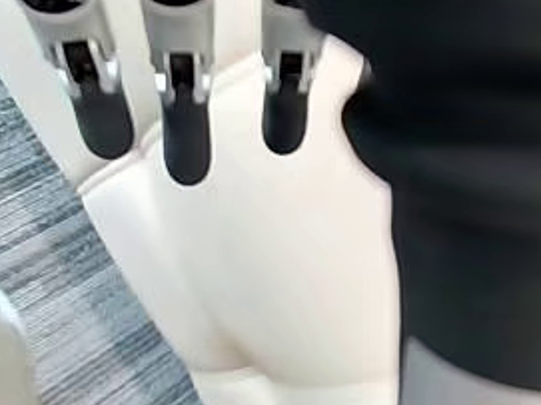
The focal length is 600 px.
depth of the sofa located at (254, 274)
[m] Approximately 0.372 metres.
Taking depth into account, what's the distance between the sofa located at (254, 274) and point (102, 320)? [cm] About 29.2 centimetres, straight-line.
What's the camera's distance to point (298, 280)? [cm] The camera is 34.5 centimetres from point (298, 280).
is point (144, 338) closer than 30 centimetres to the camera no
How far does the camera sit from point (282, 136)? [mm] Point (282, 136) sits about 175 millimetres away.
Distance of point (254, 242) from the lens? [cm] The depth is 35.8 centimetres.
